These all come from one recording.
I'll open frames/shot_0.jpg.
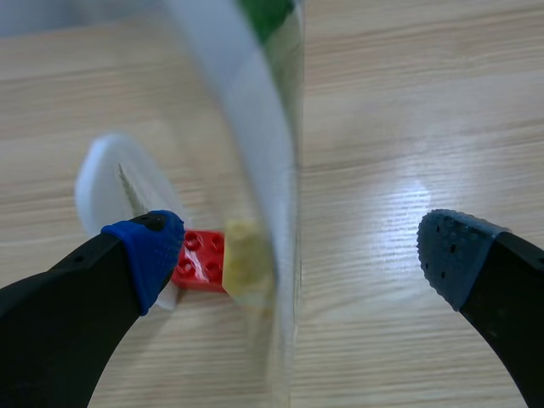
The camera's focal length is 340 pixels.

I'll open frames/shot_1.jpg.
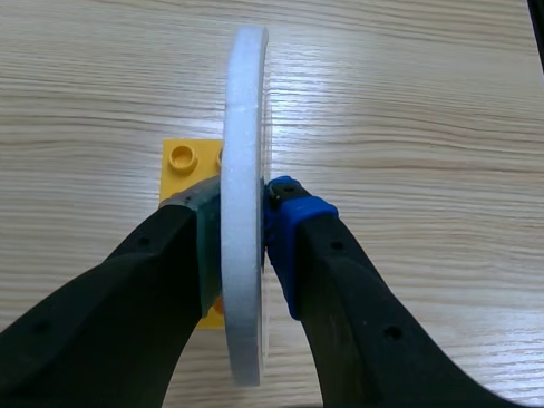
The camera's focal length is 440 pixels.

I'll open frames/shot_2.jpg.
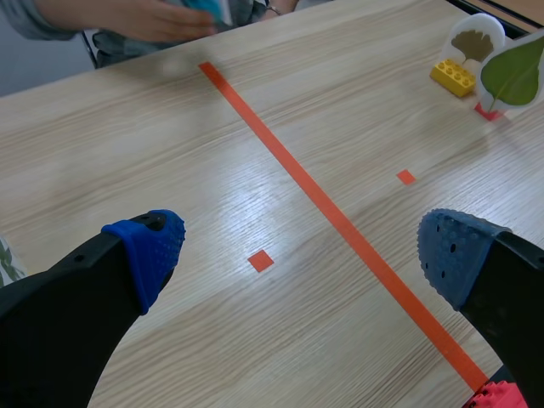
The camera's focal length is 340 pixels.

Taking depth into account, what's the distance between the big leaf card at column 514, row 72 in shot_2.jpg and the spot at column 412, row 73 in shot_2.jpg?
It comes to 14.2 centimetres.

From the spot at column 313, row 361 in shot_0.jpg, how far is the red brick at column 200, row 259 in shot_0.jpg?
That's roughly 8.4 centimetres.

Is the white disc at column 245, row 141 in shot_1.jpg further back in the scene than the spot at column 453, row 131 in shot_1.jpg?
No.

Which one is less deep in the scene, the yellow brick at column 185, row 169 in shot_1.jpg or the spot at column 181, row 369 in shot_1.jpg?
Looks like the yellow brick at column 185, row 169 in shot_1.jpg.

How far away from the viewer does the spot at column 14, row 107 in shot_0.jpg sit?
It's roughly 29.7 centimetres from the lens.

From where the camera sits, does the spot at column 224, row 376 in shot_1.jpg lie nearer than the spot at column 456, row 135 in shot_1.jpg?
Yes.

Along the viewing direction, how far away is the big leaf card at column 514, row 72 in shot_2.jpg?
The camera is 41.5 centimetres from the big leaf card at column 514, row 72 in shot_2.jpg.

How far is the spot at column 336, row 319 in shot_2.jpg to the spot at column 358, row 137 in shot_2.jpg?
I get 24.2 centimetres.

